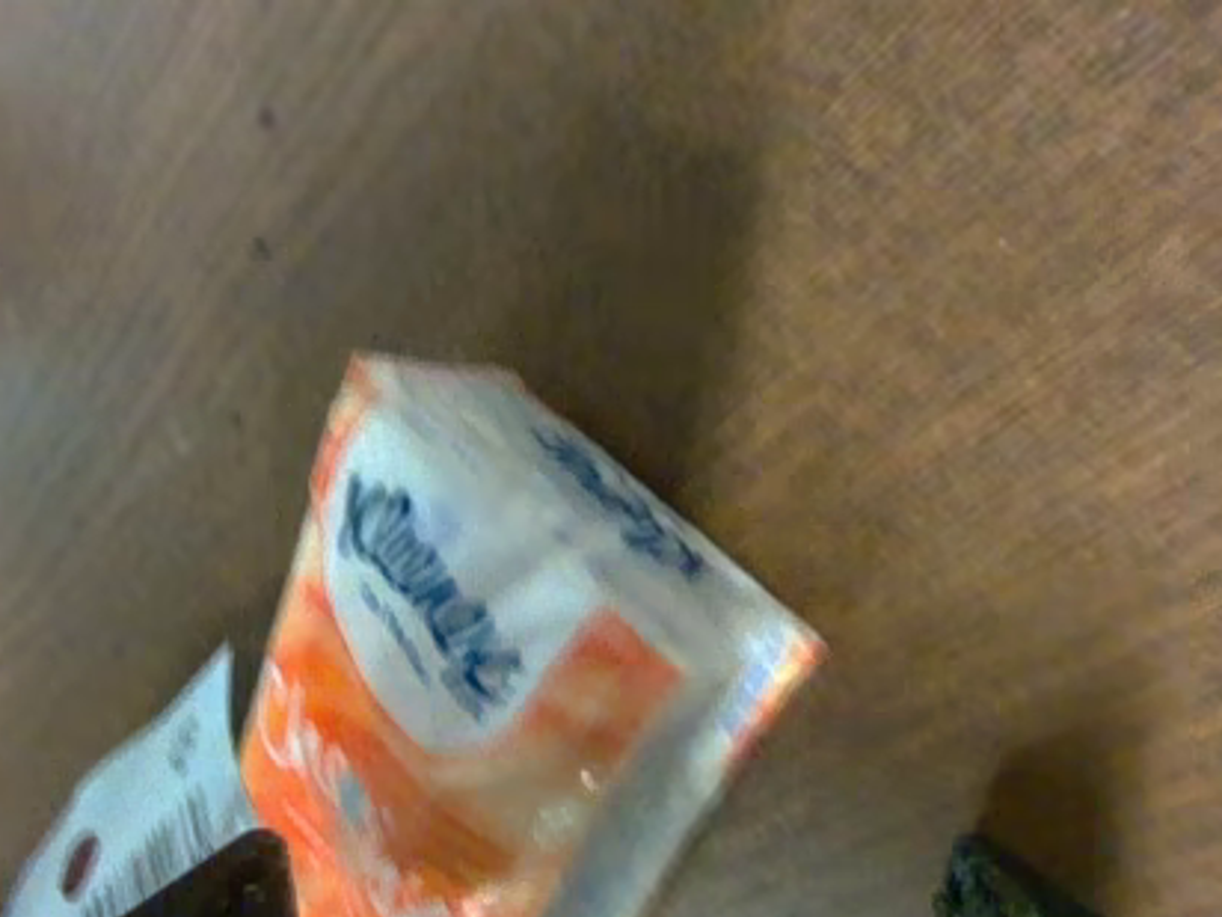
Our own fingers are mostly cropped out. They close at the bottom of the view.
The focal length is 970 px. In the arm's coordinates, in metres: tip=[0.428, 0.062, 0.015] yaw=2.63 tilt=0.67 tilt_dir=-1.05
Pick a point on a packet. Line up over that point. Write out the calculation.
Packet: pixel (538, 666)
Going straight down, the gripper lands at: (609, 884)
Error right in the image ≈ -0.001 m
Error up in the image ≈ 0.024 m
Image right, in the arm's axes = (cos(yaw), sin(yaw)) = (cos(2.63), sin(2.63)) = (-0.872, 0.490)
Image up, in the arm's axes = (-sin(yaw), cos(yaw)) = (-0.490, -0.872)
Move = error right × image right + error up × image up = -0.001 × (-0.872, 0.490) + 0.024 × (-0.490, -0.872) = (-0.011, -0.021) m
Goal = tip + move = (0.428, 0.062) + (-0.011, -0.021) = (0.417, 0.041) m
Distance to move = √((-0.011)² + (-0.021)²) = 0.024 m
Already lined up (within 0.02 m)? 0.024 ≥ 0.02, so no
